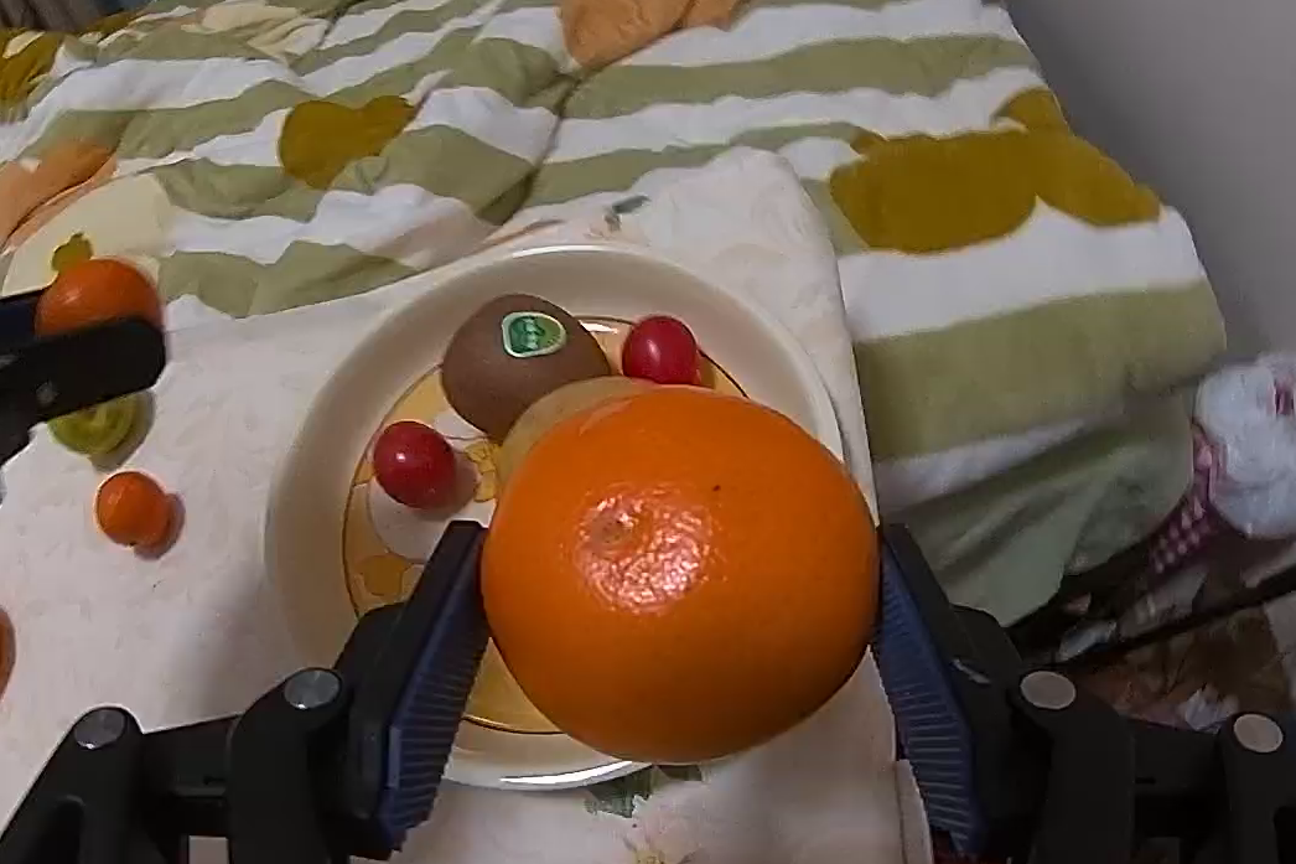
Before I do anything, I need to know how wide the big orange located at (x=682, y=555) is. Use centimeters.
5.4 cm
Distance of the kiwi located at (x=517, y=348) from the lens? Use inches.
10.0 in
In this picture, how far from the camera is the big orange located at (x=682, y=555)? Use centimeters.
9.1 cm
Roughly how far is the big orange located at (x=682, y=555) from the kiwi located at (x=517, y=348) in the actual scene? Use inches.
6.8 in
